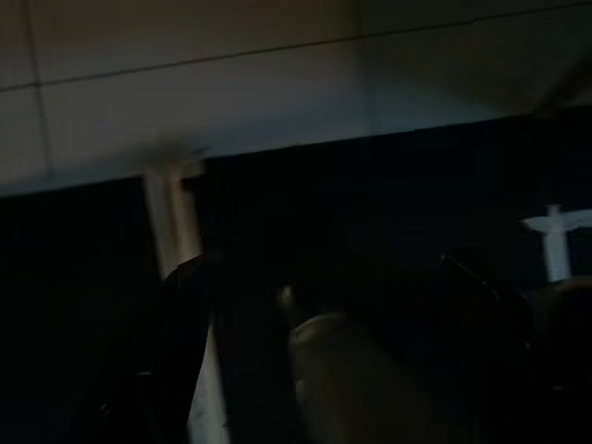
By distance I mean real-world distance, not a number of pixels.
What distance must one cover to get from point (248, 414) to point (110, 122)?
0.379 metres

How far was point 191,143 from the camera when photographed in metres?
0.444

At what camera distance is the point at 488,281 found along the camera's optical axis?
0.085 metres

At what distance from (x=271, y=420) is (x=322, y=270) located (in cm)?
18.4

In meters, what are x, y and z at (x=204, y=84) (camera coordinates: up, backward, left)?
(0.161, -0.446, 0.112)

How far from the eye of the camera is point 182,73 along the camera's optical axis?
44.6cm

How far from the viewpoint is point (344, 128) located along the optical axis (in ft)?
1.457

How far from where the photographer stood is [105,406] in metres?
0.062

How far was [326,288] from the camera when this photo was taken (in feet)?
1.438

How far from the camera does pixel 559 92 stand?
0.447 metres

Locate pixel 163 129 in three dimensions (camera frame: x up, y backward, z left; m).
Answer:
(0.107, -0.444, 0.160)

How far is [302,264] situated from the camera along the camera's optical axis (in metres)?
0.440

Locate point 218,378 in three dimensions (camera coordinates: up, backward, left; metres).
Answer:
(-0.183, -0.437, 0.094)

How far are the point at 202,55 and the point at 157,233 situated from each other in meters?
0.218

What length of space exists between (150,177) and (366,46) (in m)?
0.300

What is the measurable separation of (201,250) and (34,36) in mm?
321

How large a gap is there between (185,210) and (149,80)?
6.35 inches

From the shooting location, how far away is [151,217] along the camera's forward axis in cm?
44.3
